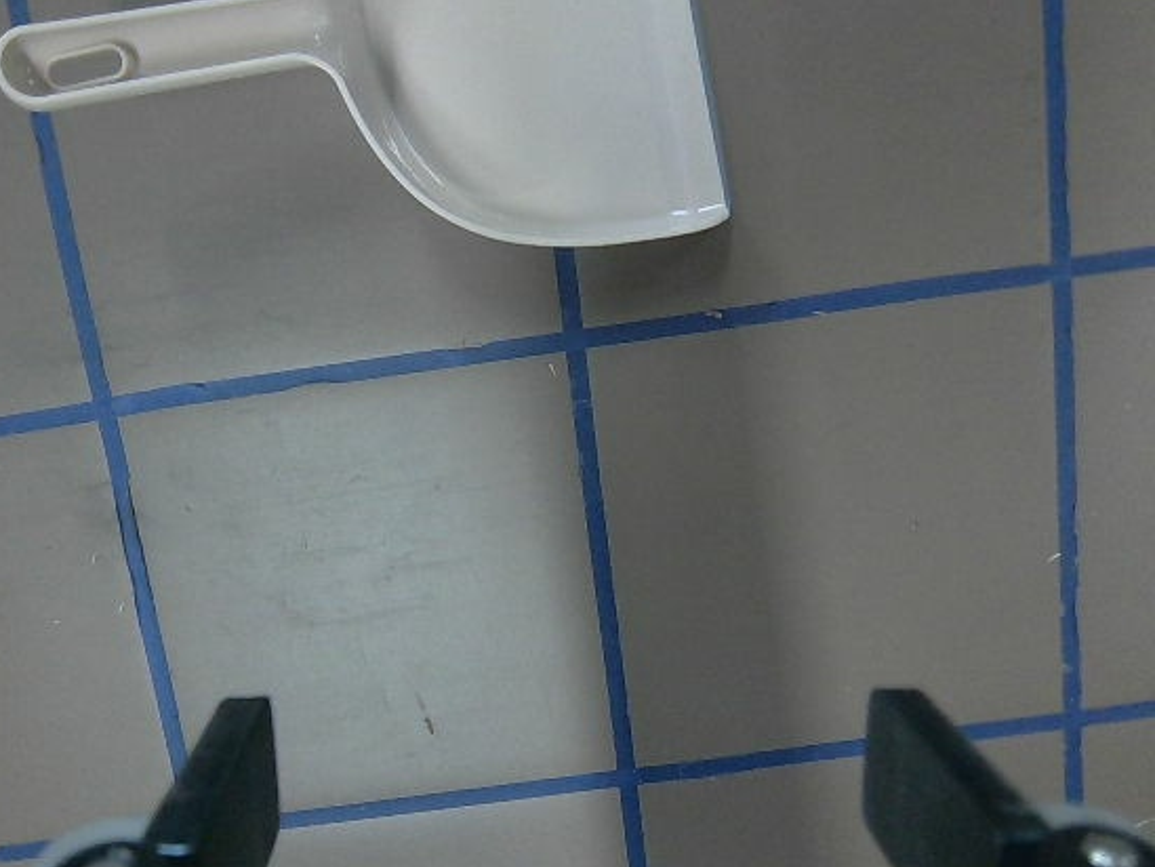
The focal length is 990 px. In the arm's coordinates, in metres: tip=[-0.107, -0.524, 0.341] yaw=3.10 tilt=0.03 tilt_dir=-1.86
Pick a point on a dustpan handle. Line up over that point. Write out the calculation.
Dustpan handle: pixel (68, 64)
Spot straight below the gripper: (533, 417)
Offset right in the picture ~ -0.182 m
Offset up in the picture ~ 0.154 m
Picture right, in the arm's axes = (cos(yaw), sin(yaw)) = (cos(3.10), sin(3.10)) = (-0.999, 0.042)
Picture up, in the arm's axes = (-sin(yaw), cos(yaw)) = (-0.042, -0.999)
Move = offset right * picture right + offset up * picture up = -0.182 * (-0.999, 0.042) + 0.154 * (-0.042, -0.999) = (0.175, -0.161) m
Goal = tip + move = (-0.107, -0.524) + (0.175, -0.161) = (0.068, -0.685) m
Length of the move = sqrt(0.175**2 + (-0.161)**2) = 0.238 m
Lined up before moving (within 0.02 m)? 0.238 >= 0.02, so no
